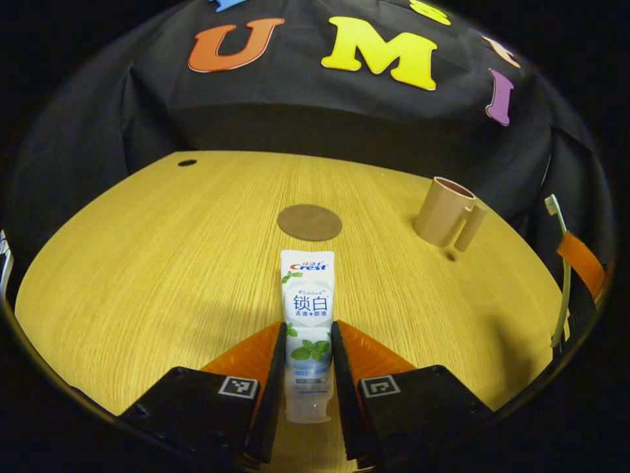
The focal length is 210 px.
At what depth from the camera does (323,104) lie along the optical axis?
17.87 inches

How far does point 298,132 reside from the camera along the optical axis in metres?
0.51

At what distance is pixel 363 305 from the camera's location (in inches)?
7.33

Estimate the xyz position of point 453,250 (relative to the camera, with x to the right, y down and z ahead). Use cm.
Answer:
(22.3, 2.4, 28.4)

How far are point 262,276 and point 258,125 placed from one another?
0.50m

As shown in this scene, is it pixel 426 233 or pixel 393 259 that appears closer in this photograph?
pixel 393 259

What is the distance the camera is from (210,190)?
0.33 meters

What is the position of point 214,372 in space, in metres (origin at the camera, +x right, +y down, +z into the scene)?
(-0.049, 0.076, 0.074)

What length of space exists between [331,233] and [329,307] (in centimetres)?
15.3

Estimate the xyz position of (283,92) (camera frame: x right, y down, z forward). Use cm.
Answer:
(-8.0, -43.2, 42.6)

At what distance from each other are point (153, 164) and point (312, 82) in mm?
504

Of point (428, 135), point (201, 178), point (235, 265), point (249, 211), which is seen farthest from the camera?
point (428, 135)

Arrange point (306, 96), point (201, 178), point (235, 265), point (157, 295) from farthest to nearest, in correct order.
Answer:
point (306, 96)
point (201, 178)
point (235, 265)
point (157, 295)

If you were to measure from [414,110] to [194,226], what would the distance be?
62.8cm

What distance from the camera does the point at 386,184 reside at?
1.554 feet

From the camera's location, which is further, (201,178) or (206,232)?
(201,178)

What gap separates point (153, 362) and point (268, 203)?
28.4cm

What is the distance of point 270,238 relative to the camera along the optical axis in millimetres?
248

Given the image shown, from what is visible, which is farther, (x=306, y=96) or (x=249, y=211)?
(x=306, y=96)

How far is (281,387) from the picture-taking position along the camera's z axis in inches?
2.89

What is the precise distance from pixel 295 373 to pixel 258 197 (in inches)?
11.48

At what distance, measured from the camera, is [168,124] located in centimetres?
43.8

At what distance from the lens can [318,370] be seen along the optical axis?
4.51 inches
